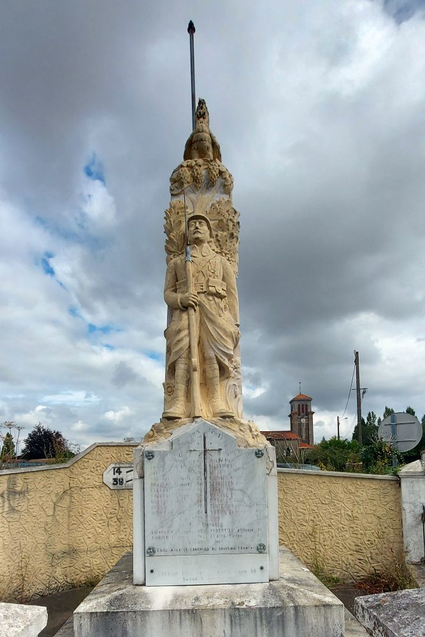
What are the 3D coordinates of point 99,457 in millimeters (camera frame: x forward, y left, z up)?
(7070, 1797, -2205)

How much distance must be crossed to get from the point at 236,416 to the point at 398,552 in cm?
395

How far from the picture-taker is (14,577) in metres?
6.00

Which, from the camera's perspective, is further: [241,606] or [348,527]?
[348,527]

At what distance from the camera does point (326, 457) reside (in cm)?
1997

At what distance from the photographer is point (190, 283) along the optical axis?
423cm

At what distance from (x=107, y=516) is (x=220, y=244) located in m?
4.66

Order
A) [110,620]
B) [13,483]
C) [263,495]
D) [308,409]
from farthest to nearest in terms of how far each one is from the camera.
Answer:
[308,409] → [13,483] → [263,495] → [110,620]

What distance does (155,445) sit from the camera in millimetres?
3537

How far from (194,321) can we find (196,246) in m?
0.91

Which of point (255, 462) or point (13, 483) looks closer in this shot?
point (255, 462)

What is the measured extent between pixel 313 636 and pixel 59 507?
192 inches

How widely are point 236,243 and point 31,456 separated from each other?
20.6m

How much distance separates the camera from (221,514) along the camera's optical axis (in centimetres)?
341

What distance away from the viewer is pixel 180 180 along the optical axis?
16.8 ft

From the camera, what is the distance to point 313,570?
20.6 feet

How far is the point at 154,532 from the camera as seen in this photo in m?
3.38

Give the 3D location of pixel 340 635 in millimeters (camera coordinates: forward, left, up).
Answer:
(2891, -829, -2053)

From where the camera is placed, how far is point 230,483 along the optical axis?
11.3 ft

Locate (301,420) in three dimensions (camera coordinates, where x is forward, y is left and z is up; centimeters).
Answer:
(4881, -976, -1111)

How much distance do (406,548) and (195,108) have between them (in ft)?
20.8

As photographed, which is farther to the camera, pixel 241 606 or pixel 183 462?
pixel 183 462

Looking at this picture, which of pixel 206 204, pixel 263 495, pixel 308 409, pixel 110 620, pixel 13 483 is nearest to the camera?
pixel 110 620
